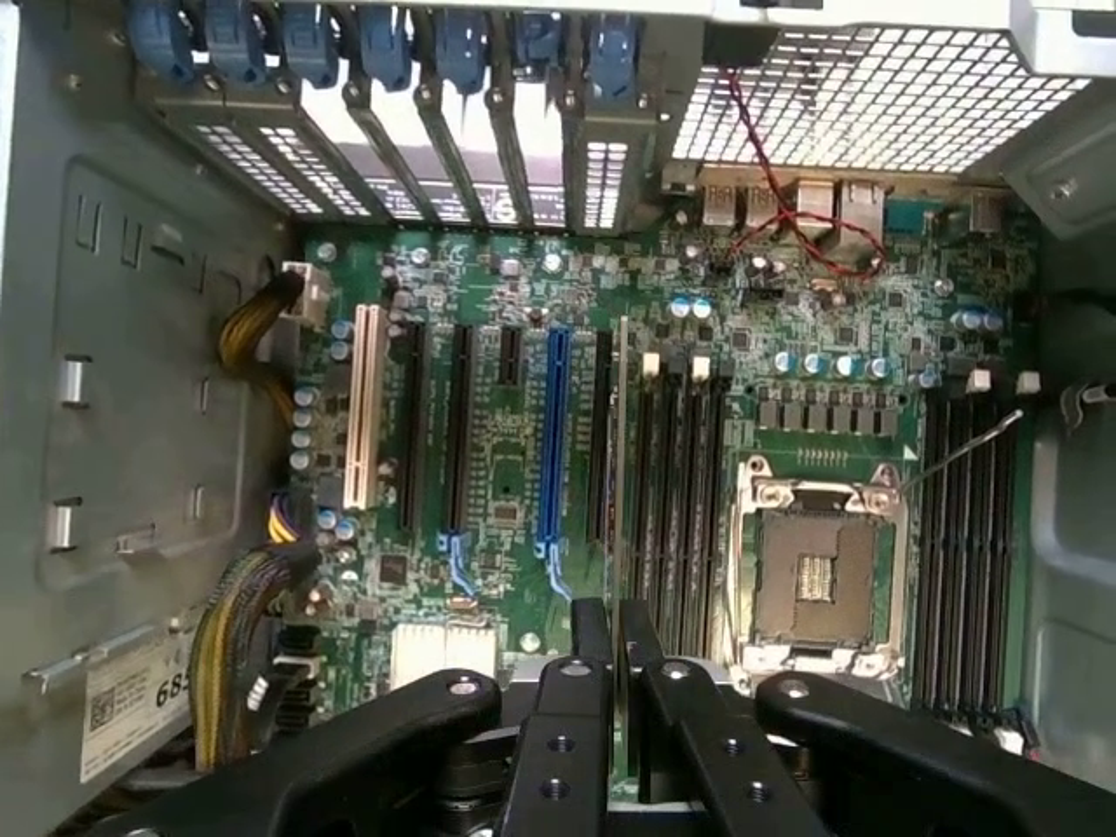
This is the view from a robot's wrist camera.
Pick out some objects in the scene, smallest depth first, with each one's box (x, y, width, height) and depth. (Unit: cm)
- blue plastic clip: [588, 16, 50, 85], 17.5 cm
- blue plastic clip: [127, 0, 68, 84], 17.8 cm
- blue plastic clip: [434, 9, 53, 87], 17.8 cm
- blue plastic clip: [204, 0, 63, 87], 18.0 cm
- blue plastic clip: [282, 3, 56, 86], 18.0 cm
- blue plastic clip: [357, 5, 56, 87], 18.1 cm
- blue plastic clip: [514, 12, 49, 68], 18.1 cm
- yellow black cable bundle: [190, 542, 127, 230], 21.8 cm
- yellow black cable bundle: [218, 270, 87, 155], 23.4 cm
- red wire: [727, 71, 159, 210], 24.8 cm
- yellow black cable bundle: [269, 495, 31, 49], 26.5 cm
- blue plastic clip: [546, 542, 26, 60], 28.5 cm
- blue plastic clip: [439, 534, 37, 64], 28.5 cm
- green motherboard: [293, 199, 745, 516], 29.5 cm

